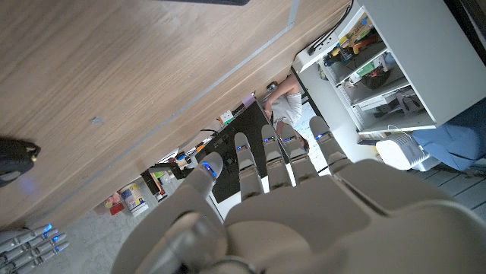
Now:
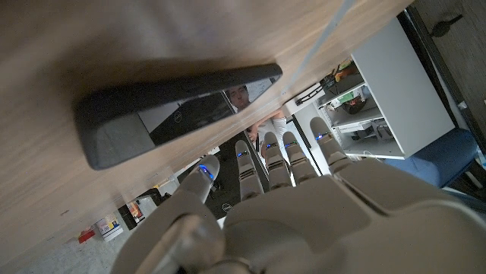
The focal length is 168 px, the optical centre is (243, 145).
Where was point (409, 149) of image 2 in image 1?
[442, 117]
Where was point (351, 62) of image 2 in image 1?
[371, 28]
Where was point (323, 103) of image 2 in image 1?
[341, 80]
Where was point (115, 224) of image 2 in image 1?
[141, 201]
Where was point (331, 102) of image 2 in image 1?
[349, 77]
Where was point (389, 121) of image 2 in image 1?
[417, 87]
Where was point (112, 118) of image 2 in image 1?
out of view
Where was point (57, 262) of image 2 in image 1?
[94, 229]
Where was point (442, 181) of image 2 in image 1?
[482, 148]
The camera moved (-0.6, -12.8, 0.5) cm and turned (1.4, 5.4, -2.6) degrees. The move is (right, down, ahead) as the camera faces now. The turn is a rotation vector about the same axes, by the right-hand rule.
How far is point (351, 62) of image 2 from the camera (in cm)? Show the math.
In image 1: (371, 28)
Lens distortion: small, but non-square pixels can throw off triangulation
Depth by eye ≈ 169.6 cm
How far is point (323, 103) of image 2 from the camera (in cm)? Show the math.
In image 1: (341, 80)
Lens distortion: small, but non-square pixels can throw off triangulation
Depth by eye ≈ 212.2 cm
